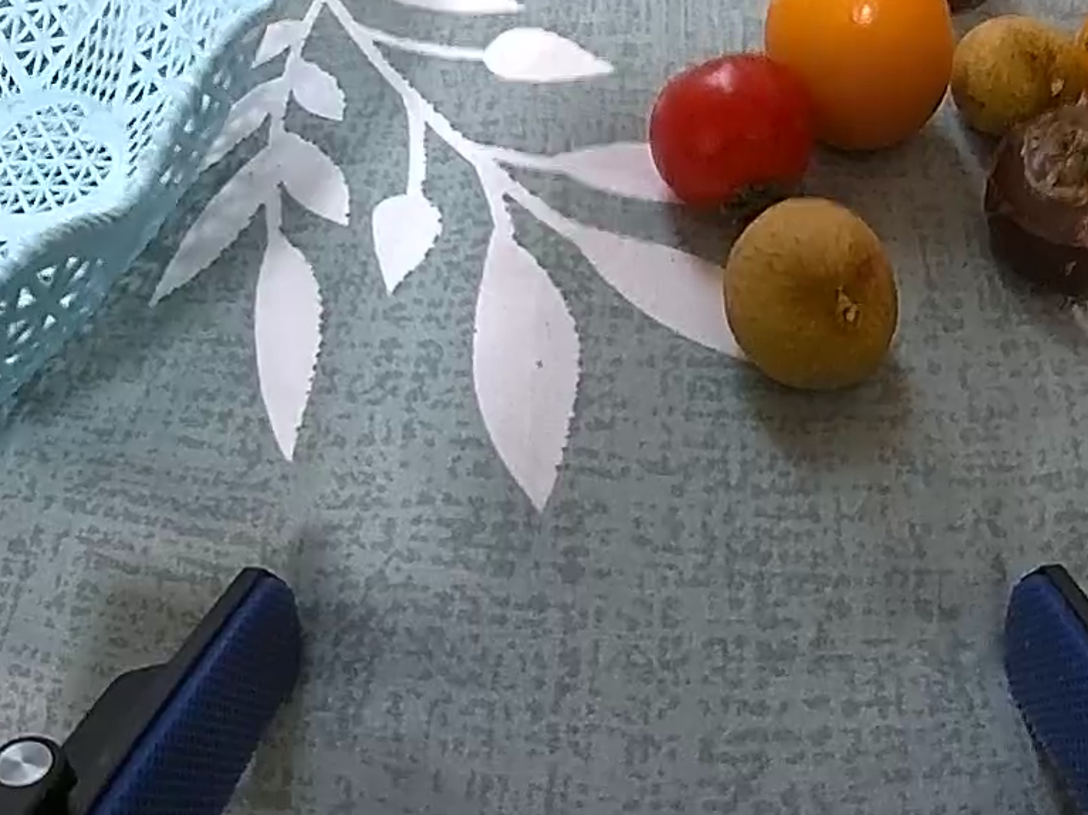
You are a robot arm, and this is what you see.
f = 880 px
Quick check: width of the small dull yellowish fruit at [807, 270]? Answer in a sentence.
Answer:
The width of the small dull yellowish fruit at [807, 270] is 1.0 inches.
Report the point-to-point distance between the small dull yellowish fruit at [807, 270] and the smaller tomato at [727, 129]. Answer in a sentence.
Answer:
The segment joining the small dull yellowish fruit at [807, 270] and the smaller tomato at [727, 129] has a length of 1.3 inches.
What's the depth of the smaller tomato at [727, 129] in this frame? Answer in a sentence.
Answer:
The depth at the smaller tomato at [727, 129] is 5.6 inches.
width check, the smaller tomato at [727, 129] vs 0.7 inches: is it wider
Answer:
Yep.
The small dull yellowish fruit at [807, 270] is how far from the camera? Answer in a sentence.
Answer:
The small dull yellowish fruit at [807, 270] is at a depth of 4.8 inches.
